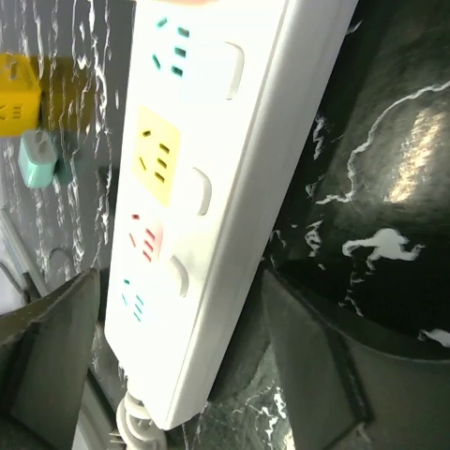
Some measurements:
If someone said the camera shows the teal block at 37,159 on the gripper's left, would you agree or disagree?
Agree
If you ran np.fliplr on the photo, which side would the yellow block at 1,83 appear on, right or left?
Right
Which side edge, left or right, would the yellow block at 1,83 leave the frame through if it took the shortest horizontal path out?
Left
